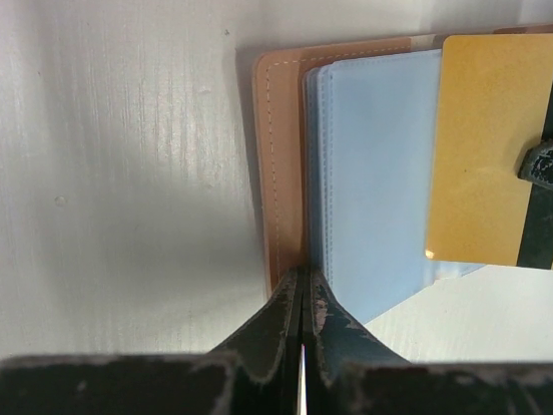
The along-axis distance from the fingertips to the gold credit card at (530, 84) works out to 0.041m.
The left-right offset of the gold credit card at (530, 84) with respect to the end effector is 0.074m to the right.
